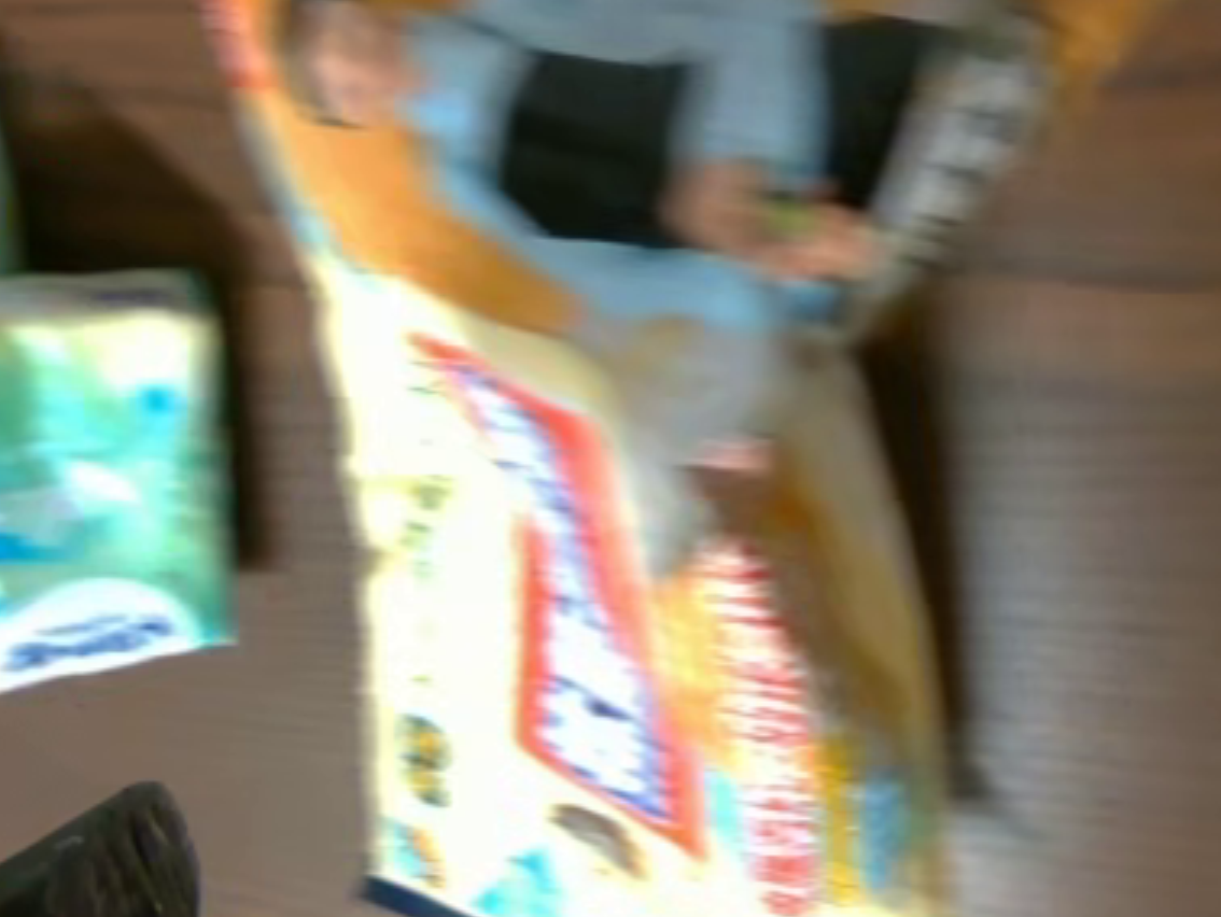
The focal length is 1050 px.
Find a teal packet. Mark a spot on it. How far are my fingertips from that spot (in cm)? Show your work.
Where the fingertips would meet: at (692, 841), depth ≈ 9.5 cm
Teal packet: at (46, 450), depth ≈ 18.0 cm
Ahead = object depth - fingertip depth = 18.0 - 9.5 = 8.5 cm
Right of the fingertips ≈ -11.2 cm
Down from the fingertips ≈ -3.6 cm
Total distance = √(ahead² + right² + down²) = √(8.5² + (-11.2)² + (-3.6)²) = 14.5 cm
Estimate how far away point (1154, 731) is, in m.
0.195
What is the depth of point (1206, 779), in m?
0.197
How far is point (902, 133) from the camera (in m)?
0.107
